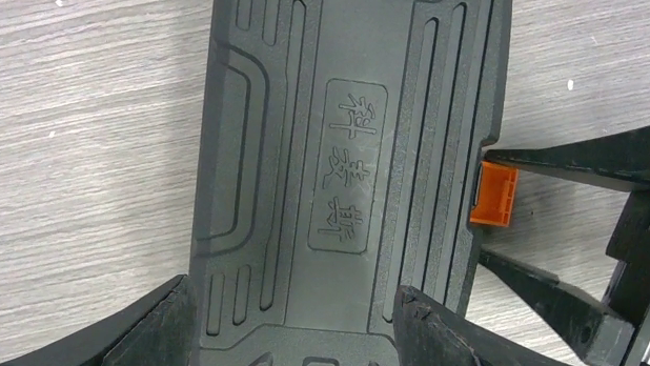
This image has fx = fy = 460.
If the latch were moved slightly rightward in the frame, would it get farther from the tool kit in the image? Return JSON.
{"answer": "yes"}

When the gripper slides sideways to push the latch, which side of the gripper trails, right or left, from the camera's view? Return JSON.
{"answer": "left"}

